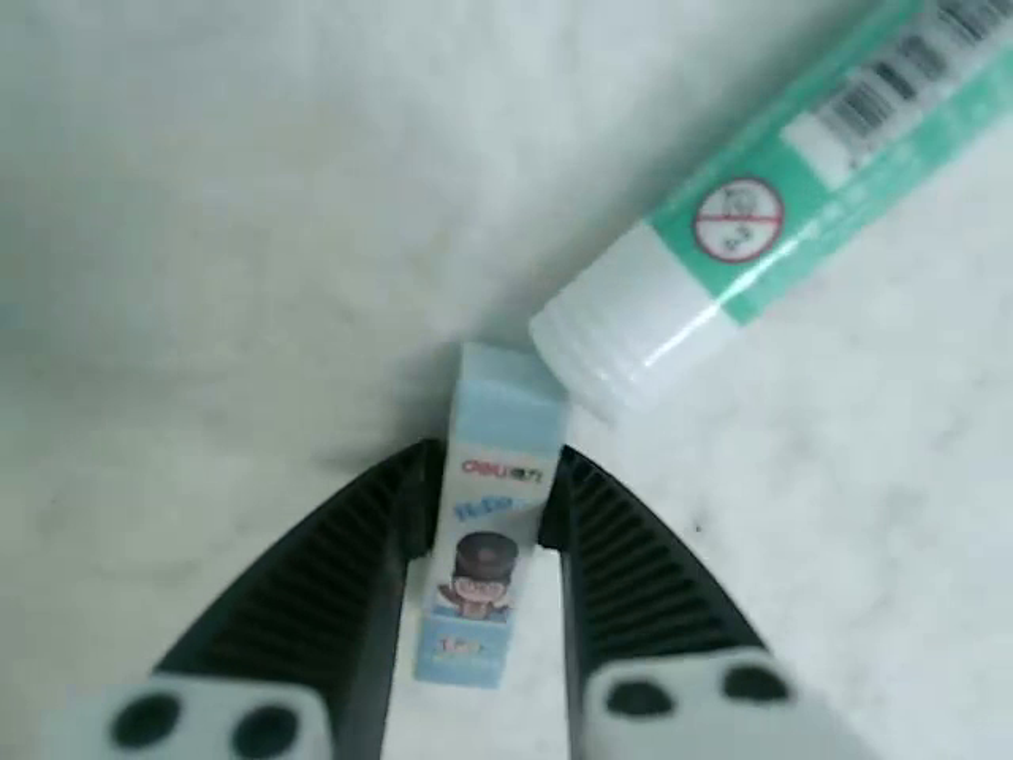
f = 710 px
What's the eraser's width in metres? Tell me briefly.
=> Best guess: 0.018 m.
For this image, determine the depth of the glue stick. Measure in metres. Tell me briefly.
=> 0.112 m or so.
